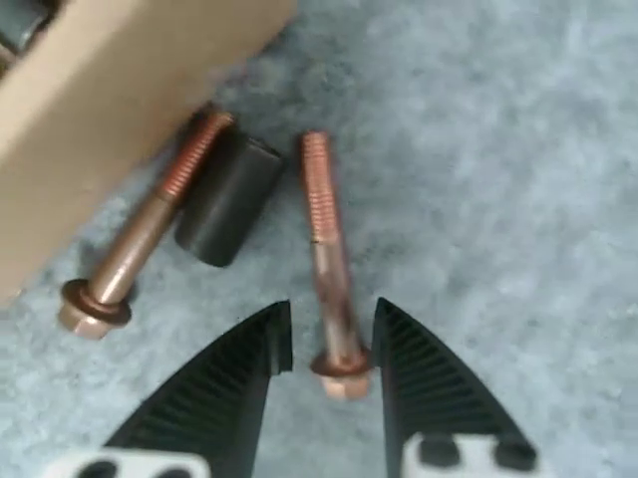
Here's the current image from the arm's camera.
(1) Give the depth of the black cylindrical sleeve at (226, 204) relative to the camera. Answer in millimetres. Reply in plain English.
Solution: The black cylindrical sleeve at (226, 204) lies at roughly 120 mm from the camera.
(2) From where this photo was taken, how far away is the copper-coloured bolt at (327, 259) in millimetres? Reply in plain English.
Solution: From the lens, the copper-coloured bolt at (327, 259) is about 126 mm away.
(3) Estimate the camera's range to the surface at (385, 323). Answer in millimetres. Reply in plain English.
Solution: In this image, the depth of the surface at (385, 323) is roughly 120 mm.
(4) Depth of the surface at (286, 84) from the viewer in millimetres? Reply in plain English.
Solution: Seen from the camera, the surface at (286, 84) lies at a depth of 127 mm.
